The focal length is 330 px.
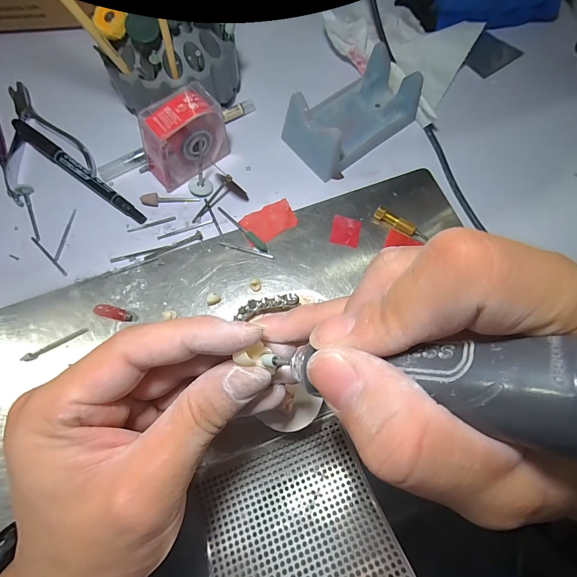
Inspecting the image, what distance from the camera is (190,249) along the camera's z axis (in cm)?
25.5

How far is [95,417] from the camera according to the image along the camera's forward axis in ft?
0.40

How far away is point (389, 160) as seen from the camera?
0.935 ft

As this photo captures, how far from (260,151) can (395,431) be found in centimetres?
26.4

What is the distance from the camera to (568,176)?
0.933 ft

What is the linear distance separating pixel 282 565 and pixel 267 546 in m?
0.01

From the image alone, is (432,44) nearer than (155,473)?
No

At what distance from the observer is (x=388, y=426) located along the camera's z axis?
0.08 meters

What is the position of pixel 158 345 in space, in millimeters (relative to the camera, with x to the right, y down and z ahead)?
(-47, 20, 119)

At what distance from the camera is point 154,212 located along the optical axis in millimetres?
265

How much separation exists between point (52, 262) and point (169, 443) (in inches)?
7.95

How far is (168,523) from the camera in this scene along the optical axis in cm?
11.8

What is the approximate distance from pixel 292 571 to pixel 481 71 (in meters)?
0.43

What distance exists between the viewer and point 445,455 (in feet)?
0.24

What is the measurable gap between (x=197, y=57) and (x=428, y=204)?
8.19 inches

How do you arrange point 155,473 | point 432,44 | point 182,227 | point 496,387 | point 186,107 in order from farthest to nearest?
point 432,44, point 182,227, point 186,107, point 155,473, point 496,387

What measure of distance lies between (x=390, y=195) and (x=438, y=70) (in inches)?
5.65

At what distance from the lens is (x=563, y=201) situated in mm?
285

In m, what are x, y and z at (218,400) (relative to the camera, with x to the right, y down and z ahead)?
(-0.027, 0.043, 0.128)

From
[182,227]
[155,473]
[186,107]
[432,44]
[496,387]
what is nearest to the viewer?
[496,387]

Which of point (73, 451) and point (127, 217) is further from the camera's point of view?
point (127, 217)

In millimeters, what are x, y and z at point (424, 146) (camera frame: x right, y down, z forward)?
(120, -126, 293)

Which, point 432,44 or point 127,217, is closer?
point 127,217
